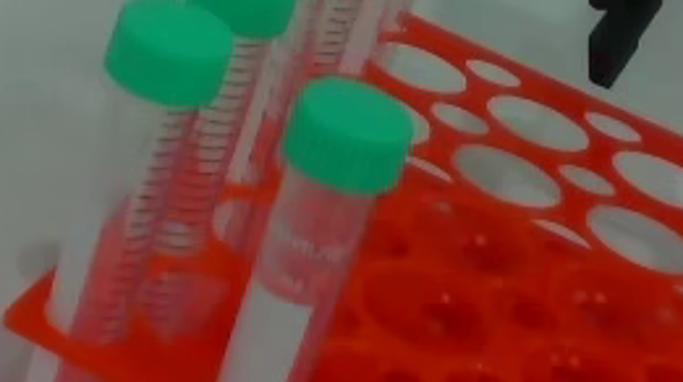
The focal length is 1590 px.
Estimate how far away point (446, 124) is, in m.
0.419
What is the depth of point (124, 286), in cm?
29.4
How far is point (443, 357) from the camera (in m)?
0.322
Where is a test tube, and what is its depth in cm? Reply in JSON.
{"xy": [166, 56], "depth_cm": 26.6}
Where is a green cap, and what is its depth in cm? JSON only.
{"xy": [346, 134], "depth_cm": 25.8}
